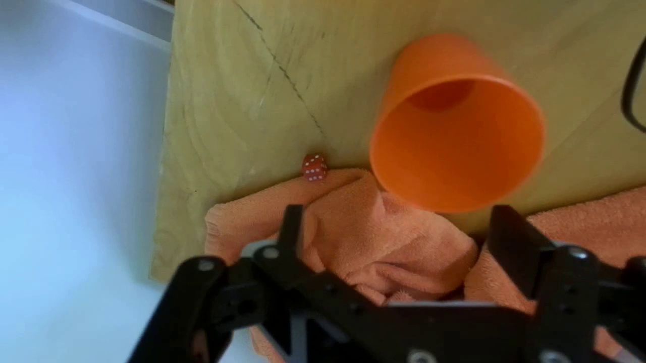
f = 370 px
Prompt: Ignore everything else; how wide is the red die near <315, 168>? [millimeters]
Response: 20mm

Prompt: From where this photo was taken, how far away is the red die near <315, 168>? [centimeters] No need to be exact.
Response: 28cm

